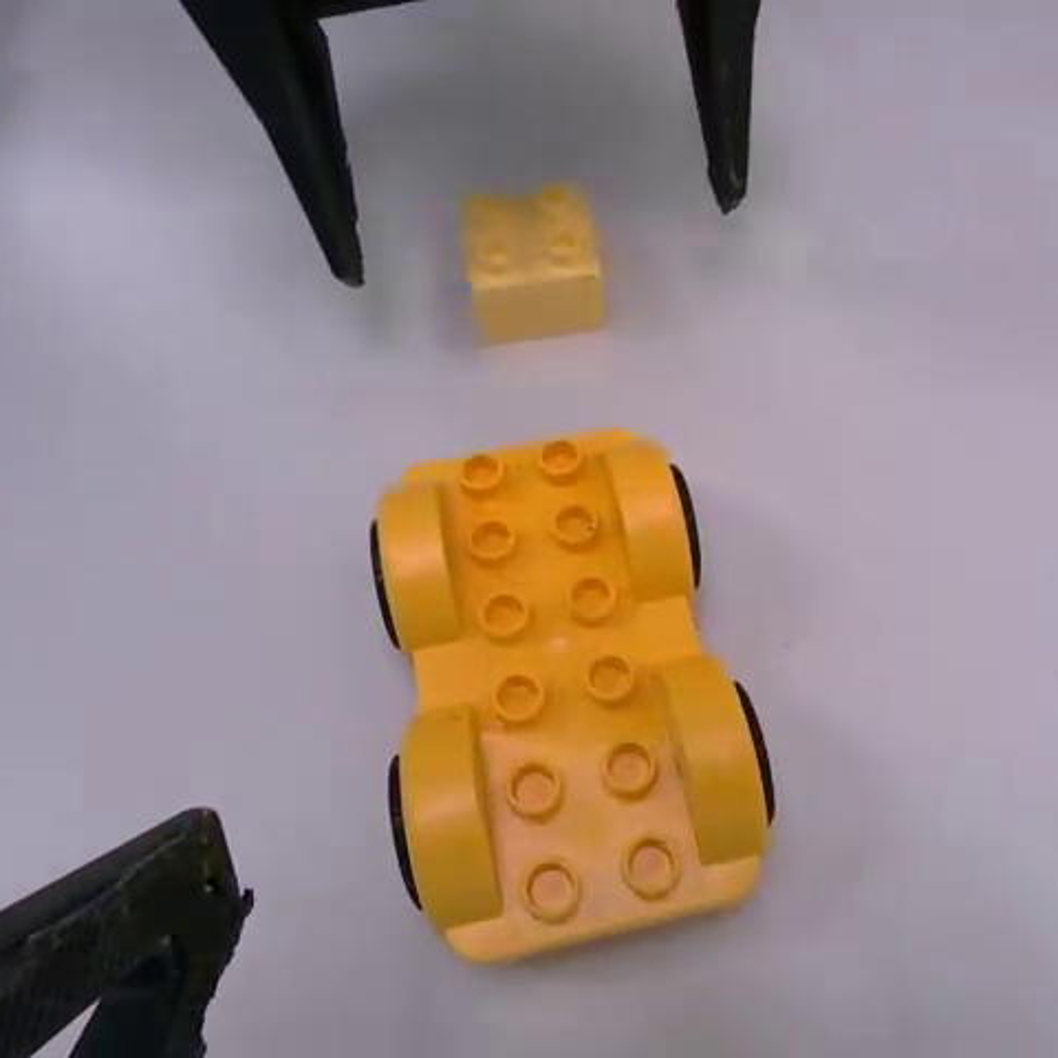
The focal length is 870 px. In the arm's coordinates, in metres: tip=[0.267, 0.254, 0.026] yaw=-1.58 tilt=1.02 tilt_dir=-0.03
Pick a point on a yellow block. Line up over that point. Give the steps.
Yellow block: at (583, 772)
Spot straight below the gripper: (650, 923)
Gap right in the image: about -0.011 m
Gap up in the image: about 0.023 m
Image right, in the arm's axes = (cos(yaw), sin(yaw)) = (cos(-1.58), sin(-1.58)) = (-0.009, -1.000)
Image up, in the arm's axes = (-sin(yaw), cos(yaw)) = (1.000, -0.009)
Move = gap right * image right + gap up * image up = -0.011 * (-0.009, -1.000) + 0.023 * (1.000, -0.009) = (0.023, 0.011) m
Target = tip + move = (0.267, 0.254) + (0.023, 0.011) = (0.290, 0.265) m
Length of the move = sqrt(0.023^2 + 0.011^2) = 0.025 m
Lined up before the move (within 0.02 m)? 0.025 >= 0.02, so no
